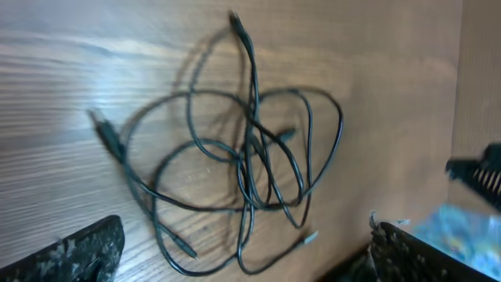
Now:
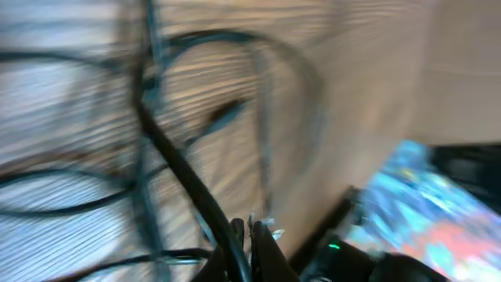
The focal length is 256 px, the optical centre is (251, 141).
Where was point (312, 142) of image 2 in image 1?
[343, 172]
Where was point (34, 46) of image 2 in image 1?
[219, 89]
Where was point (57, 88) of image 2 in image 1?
[221, 106]
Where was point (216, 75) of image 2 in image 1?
[283, 113]
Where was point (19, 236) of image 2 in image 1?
[194, 168]
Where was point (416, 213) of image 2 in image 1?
out of view
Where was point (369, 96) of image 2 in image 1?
[392, 149]
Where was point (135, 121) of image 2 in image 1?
[244, 128]
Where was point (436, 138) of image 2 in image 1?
[476, 203]
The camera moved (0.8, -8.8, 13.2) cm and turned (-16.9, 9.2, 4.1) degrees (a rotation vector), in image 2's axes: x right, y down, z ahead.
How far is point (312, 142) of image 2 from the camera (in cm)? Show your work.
Match in image 1: (343, 172)
Lens distortion: small
Without the rotation = (343, 172) rotated by (16.9, -9.2, -4.1) degrees = (299, 91)
Shift in y = 91 - 142 = -51 px
Pixels from centre = 91 - 141 = -50 px
Depth = (focal length × move down - pixels from centre × move ahead) / shift = (256 × (-8.8) - (-50) × 13.2) / (-51) = (-2252.8 - (-660)) / (-51) = -1592.8 / (-51) = 31.2 cm
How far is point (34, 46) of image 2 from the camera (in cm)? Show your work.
Match in image 1: (219, 89)
Lens distortion: small
Without the rotation = (219, 89) rotated by (16.9, -9.2, -4.1) degrees = (162, 3)
Shift in x = 162 - 34 = 128 px
Pixels from centre = 162 - 251 = -89 px
Depth = (focal length × move right - pixels from centre × move ahead) / shift = (256 × 0.8 - (-89) × 13.2) / 128 = (204.8 - (-1174.8)) / 128 = 1379.6 / 128 = 10.8 cm
